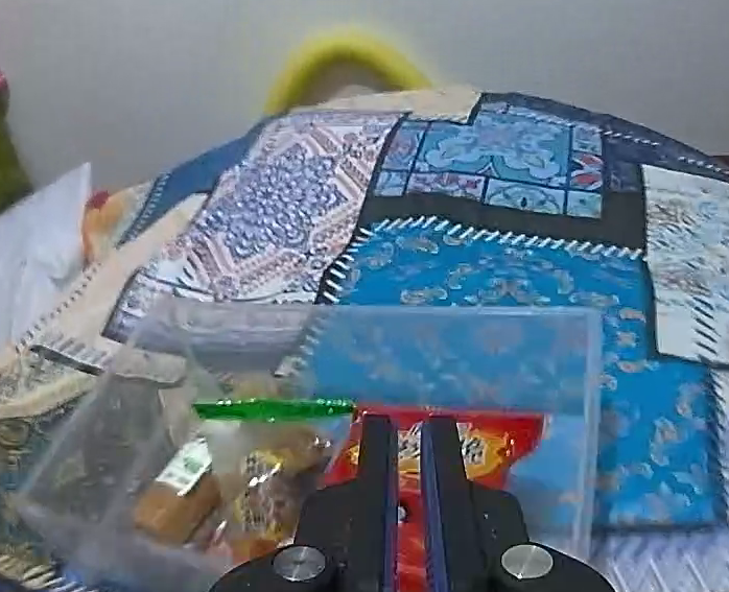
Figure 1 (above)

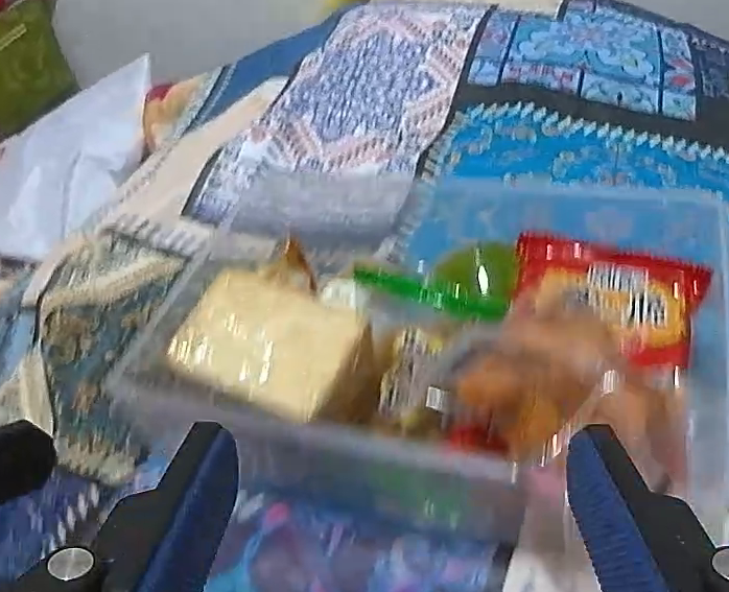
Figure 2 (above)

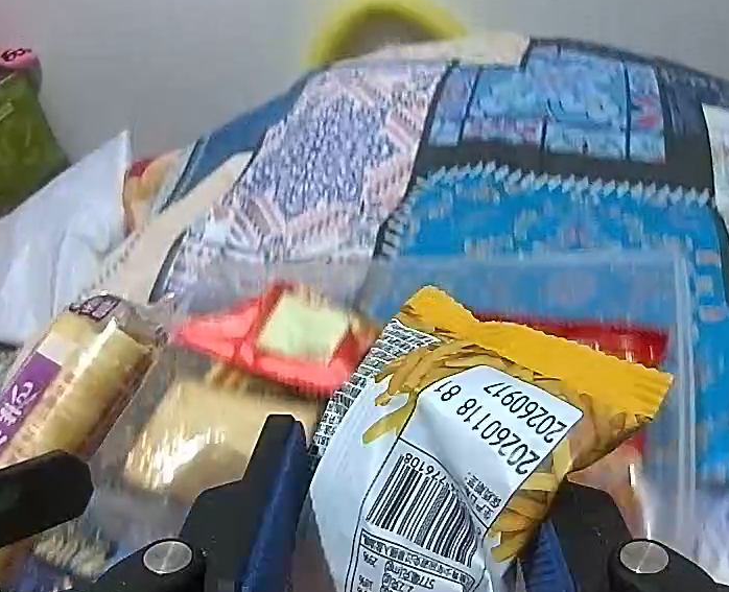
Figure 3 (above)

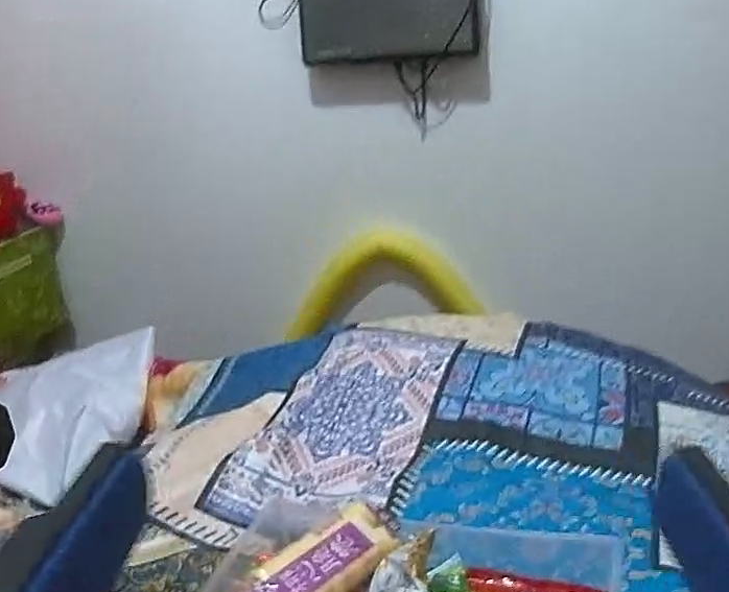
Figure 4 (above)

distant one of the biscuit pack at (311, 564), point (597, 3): point (597, 3)
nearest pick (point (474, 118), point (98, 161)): point (474, 118)
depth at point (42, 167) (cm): 172.2
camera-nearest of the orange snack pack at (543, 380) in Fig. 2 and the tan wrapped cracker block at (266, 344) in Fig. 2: orange snack pack
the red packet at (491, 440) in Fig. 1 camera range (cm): 24.2
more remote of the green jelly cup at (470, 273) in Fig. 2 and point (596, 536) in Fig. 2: green jelly cup at (470, 273) in Fig. 2
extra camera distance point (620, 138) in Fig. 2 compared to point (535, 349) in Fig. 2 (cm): 23.7
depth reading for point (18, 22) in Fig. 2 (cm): 140.9
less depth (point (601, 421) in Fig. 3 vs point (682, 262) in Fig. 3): point (601, 421) in Fig. 3
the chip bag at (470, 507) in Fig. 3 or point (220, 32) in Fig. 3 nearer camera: chip bag at (470, 507) in Fig. 3
